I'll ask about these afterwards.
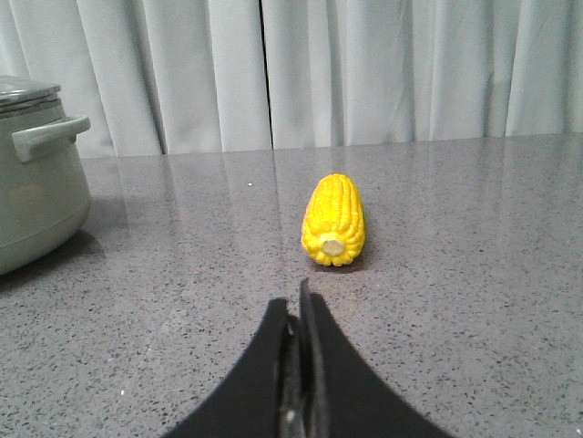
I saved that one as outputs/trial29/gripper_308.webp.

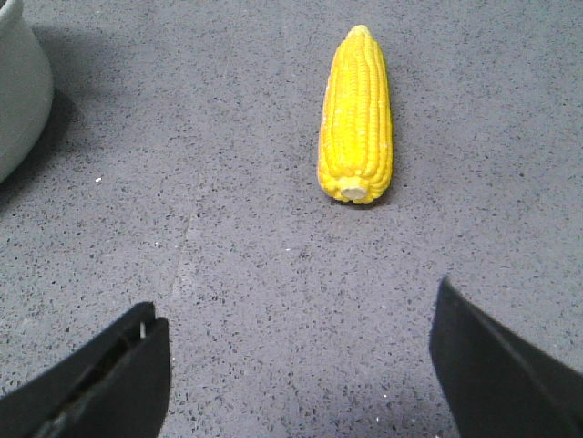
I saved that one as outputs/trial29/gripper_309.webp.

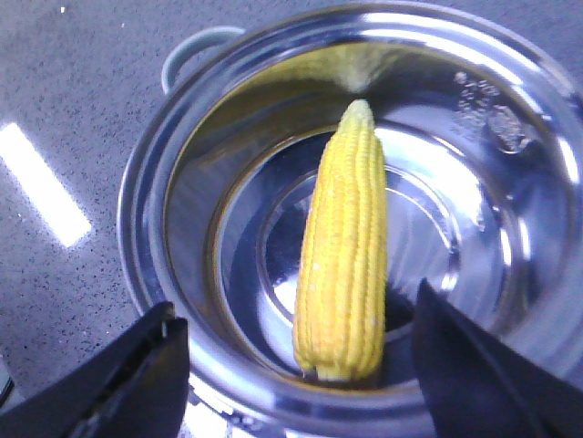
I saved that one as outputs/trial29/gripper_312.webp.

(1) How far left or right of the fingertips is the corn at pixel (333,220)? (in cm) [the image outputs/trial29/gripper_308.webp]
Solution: 3.0 cm right
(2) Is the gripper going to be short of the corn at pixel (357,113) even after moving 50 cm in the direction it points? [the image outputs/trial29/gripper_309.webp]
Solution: no
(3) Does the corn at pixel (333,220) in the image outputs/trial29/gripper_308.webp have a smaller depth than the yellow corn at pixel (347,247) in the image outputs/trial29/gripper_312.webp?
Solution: no
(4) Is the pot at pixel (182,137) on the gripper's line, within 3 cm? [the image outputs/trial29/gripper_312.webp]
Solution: no
